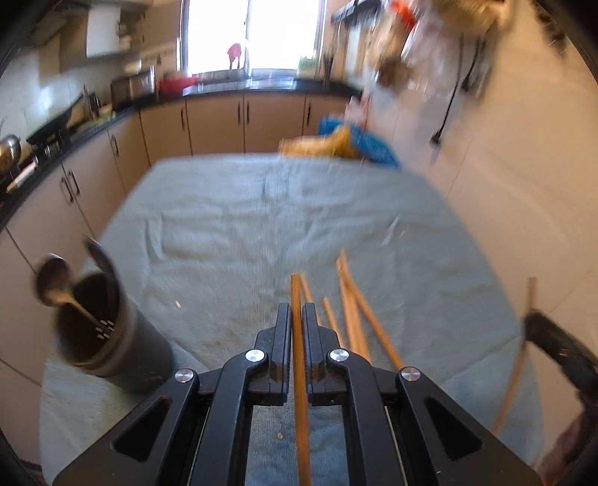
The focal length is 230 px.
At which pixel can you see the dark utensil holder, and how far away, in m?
(112, 344), 0.101 m

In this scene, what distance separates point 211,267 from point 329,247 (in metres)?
0.160

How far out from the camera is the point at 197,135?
124.9 cm

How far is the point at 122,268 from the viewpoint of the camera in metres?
0.253

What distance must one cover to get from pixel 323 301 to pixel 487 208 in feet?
1.615

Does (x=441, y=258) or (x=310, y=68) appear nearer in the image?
(x=441, y=258)

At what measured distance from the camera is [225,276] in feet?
0.882

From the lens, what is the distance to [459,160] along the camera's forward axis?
49.1cm

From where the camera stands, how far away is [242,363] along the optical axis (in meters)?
0.074

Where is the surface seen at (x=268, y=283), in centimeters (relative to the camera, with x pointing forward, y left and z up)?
(26.9, 3.4, -3.9)

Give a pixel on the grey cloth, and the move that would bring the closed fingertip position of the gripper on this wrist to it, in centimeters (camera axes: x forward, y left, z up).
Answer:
(243, 224), offset (20.4, 8.0, 7.3)

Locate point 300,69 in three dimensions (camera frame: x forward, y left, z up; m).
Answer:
(1.416, -0.025, 1.441)

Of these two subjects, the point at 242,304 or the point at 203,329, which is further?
the point at 242,304

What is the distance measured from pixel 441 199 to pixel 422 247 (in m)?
0.223

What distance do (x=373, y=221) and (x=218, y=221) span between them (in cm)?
25.1

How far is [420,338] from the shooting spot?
22.9cm

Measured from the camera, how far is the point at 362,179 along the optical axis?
0.473 metres

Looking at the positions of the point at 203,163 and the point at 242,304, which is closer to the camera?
the point at 242,304

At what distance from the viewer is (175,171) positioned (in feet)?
1.446
